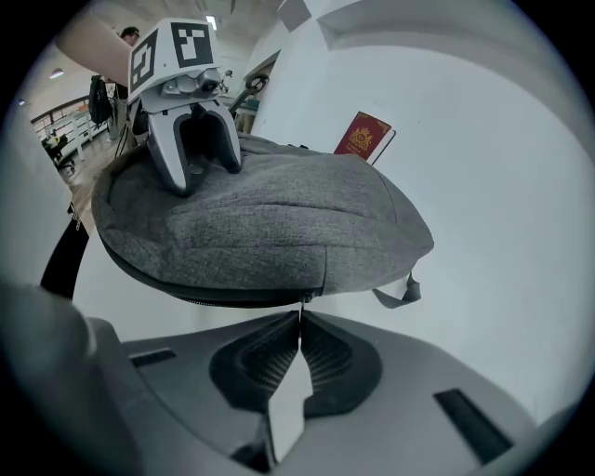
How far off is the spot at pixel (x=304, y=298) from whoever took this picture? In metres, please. About 0.109 metres
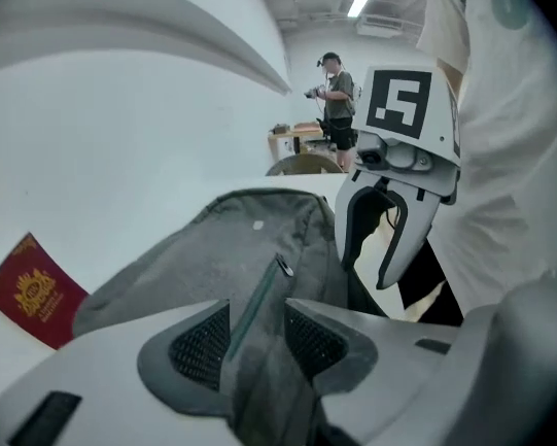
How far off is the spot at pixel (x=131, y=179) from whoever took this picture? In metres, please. About 0.318 metres
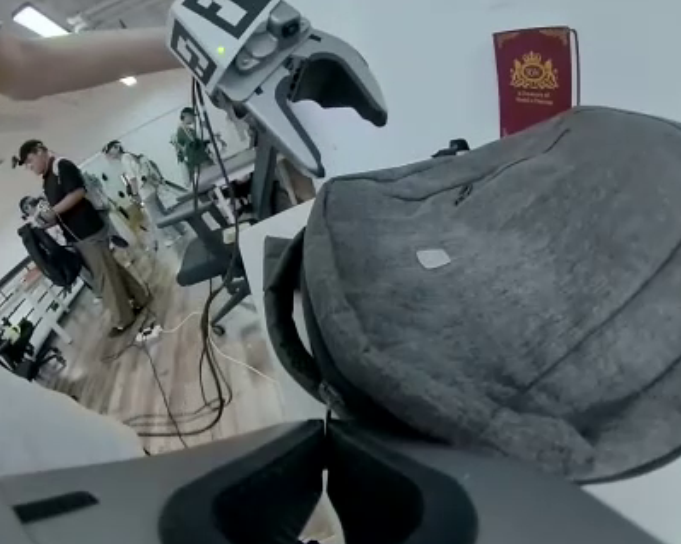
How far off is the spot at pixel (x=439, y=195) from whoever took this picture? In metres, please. About 0.257 metres
